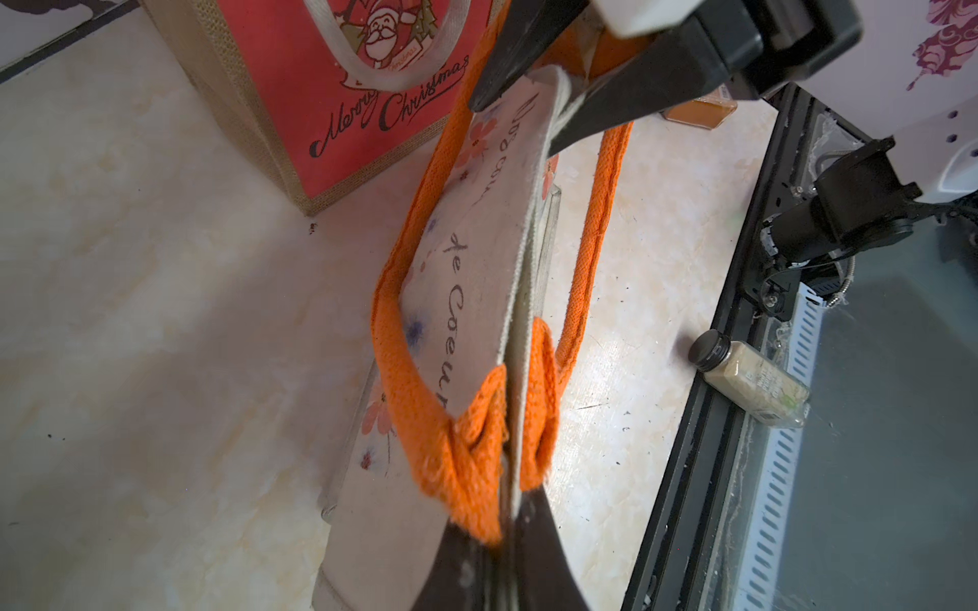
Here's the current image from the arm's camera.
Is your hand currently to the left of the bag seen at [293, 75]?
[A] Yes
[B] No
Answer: [B]
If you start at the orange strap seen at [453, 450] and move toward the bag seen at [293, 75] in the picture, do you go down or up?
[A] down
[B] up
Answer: [B]
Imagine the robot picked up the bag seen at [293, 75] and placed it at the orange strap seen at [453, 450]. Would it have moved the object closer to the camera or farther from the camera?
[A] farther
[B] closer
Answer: [B]
